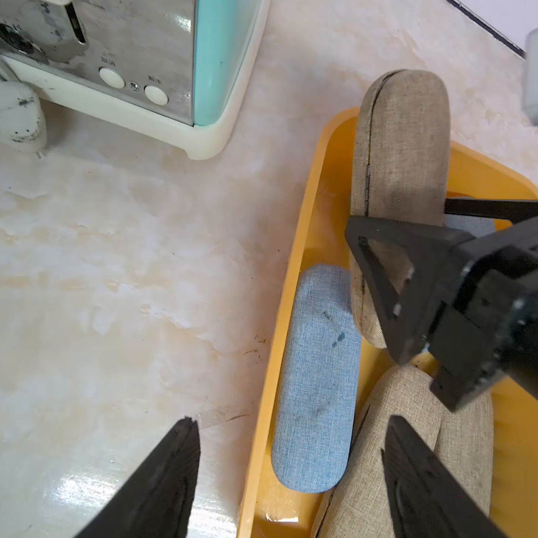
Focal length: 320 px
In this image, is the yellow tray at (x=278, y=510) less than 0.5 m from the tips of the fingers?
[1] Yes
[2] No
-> 1
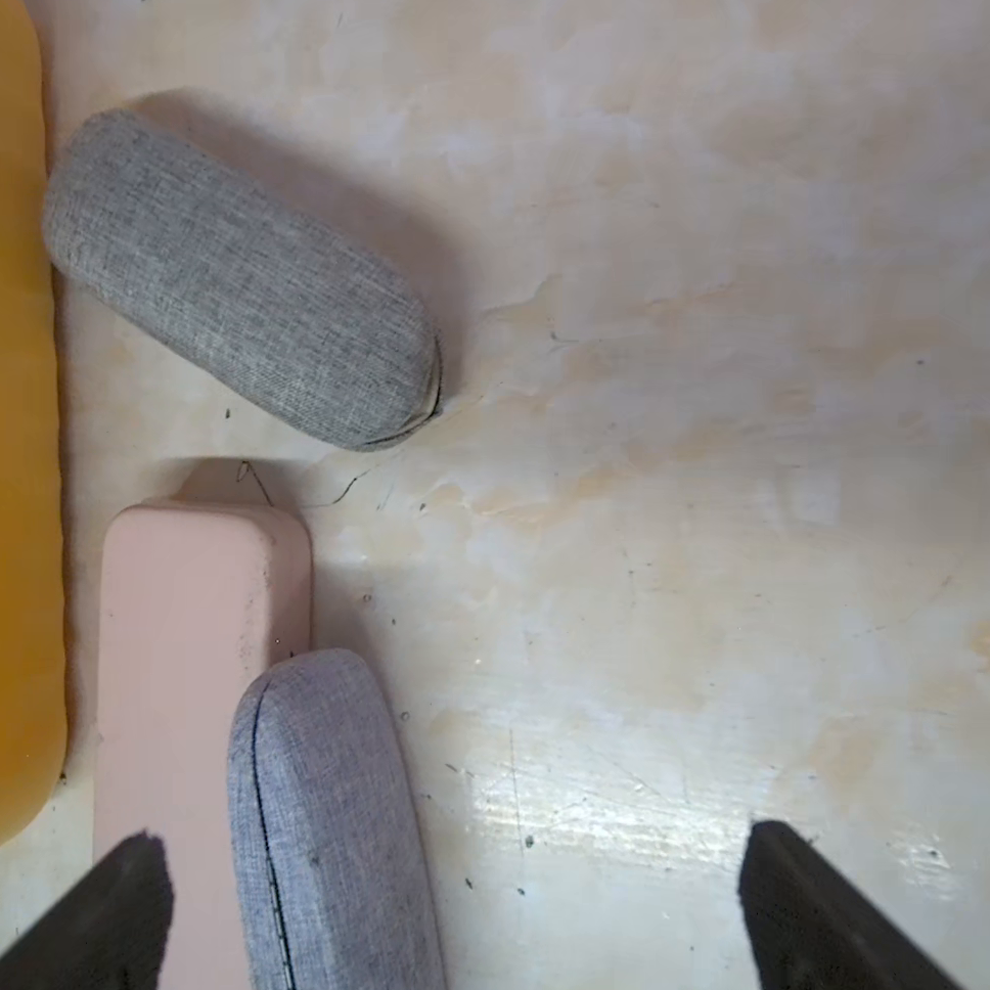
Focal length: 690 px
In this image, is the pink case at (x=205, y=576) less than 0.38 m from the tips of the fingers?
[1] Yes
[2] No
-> 1
